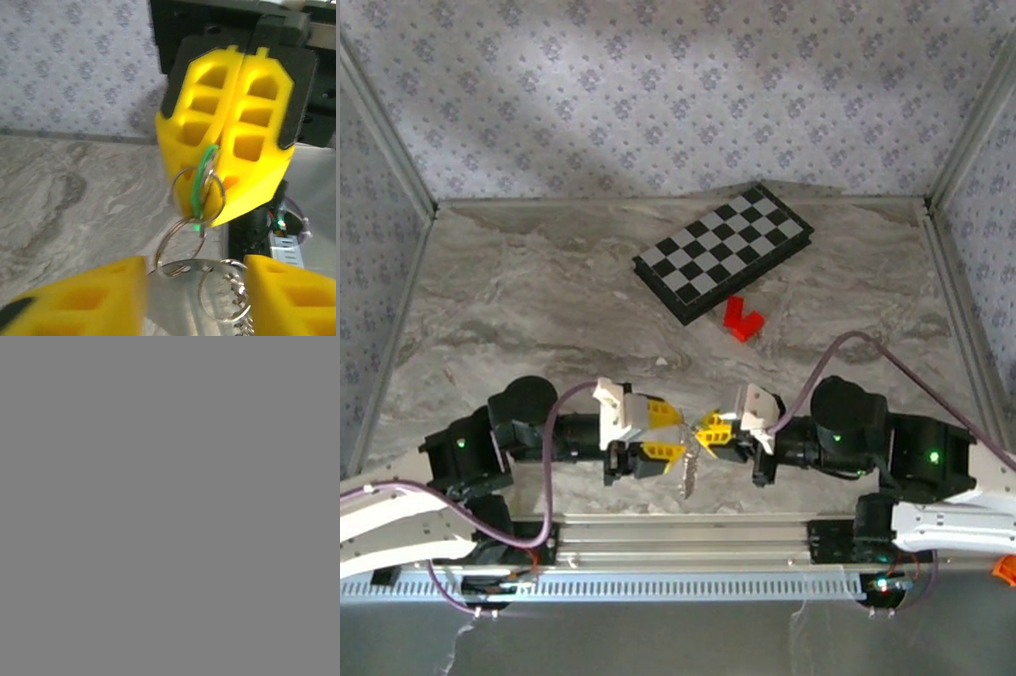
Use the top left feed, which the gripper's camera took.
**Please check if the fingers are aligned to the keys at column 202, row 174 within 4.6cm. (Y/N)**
Y.

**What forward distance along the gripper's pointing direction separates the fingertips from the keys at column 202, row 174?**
0.9cm.

